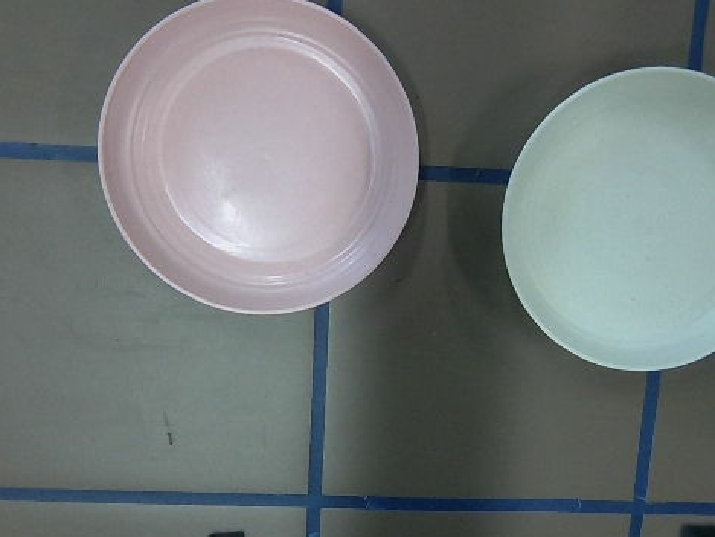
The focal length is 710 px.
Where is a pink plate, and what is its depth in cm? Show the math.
Pixel: (258, 157)
Edge pixels: (99, 153), (416, 153)
Size in the image = 416 − 99 = 317 px
Real size ≈ 20.3 cm
Depth = focal length × real size ÷ size in the image = 710 × 20.3 ÷ 317 = 45.5 cm
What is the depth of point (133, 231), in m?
0.461
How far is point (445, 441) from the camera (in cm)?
51.8
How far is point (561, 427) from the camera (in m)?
0.521
